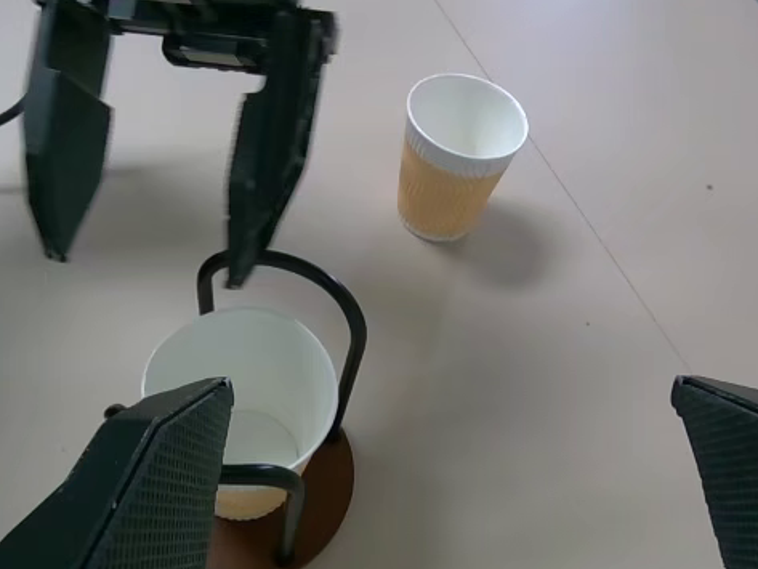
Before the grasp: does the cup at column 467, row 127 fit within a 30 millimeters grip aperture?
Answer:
no
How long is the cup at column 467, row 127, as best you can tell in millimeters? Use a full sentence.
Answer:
From one end to the other, the cup at column 467, row 127 is roughly 97 millimeters.
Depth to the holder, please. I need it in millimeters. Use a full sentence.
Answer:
The holder sits 282 millimeters from the camera.
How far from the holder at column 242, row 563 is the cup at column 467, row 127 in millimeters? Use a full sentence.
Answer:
The real-world distance between the cup at column 467, row 127 and the holder at column 242, row 563 is approximately 276 millimeters.
